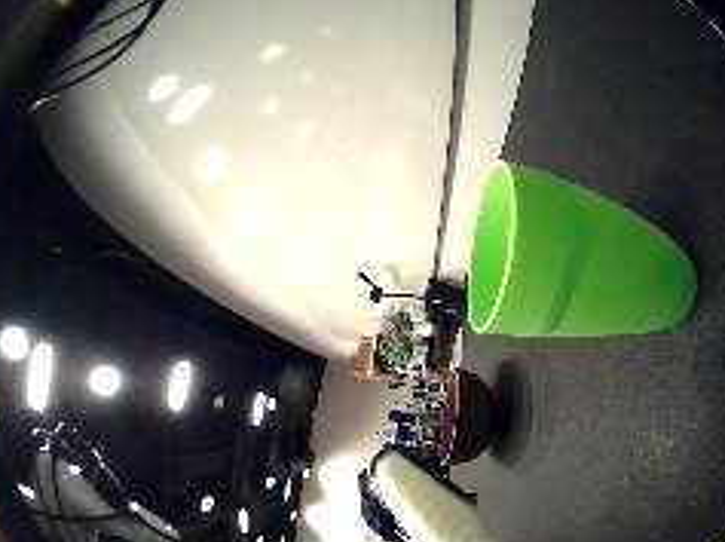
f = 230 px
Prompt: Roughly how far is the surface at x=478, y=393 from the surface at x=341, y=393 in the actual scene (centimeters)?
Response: Somewhere around 681.1 cm.

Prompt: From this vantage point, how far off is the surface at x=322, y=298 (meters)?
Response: The depth is 2.087 m.

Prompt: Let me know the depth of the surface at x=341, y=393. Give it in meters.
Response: I'd say 6.203 m.

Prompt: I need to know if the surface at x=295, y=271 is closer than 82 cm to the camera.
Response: no

